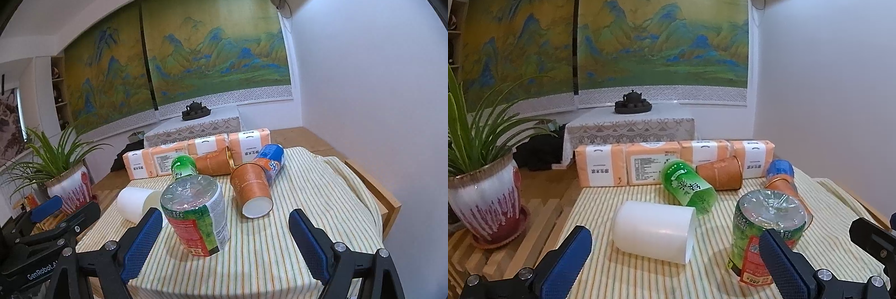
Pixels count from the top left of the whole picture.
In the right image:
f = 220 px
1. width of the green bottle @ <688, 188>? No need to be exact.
Something like 6cm.
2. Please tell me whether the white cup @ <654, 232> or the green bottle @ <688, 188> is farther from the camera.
That would be the green bottle.
